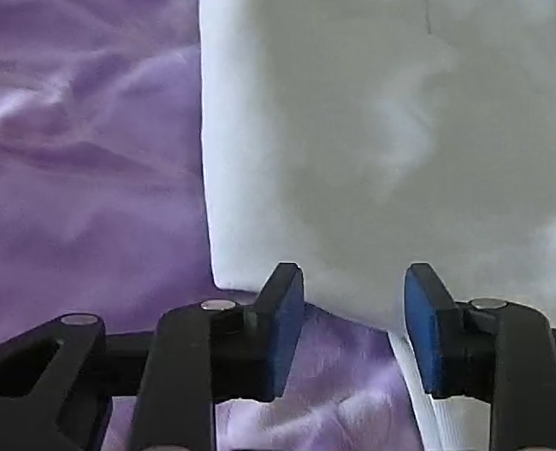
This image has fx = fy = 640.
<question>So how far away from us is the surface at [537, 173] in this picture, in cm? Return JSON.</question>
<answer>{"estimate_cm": 24.9}</answer>
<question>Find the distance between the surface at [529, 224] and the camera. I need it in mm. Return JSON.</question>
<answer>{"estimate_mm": 227}</answer>
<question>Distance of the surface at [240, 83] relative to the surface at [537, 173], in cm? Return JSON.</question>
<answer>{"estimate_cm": 12.8}</answer>
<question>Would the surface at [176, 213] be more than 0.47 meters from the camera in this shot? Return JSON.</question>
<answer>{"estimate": false}</answer>
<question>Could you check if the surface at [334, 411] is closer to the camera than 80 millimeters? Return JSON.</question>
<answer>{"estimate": false}</answer>
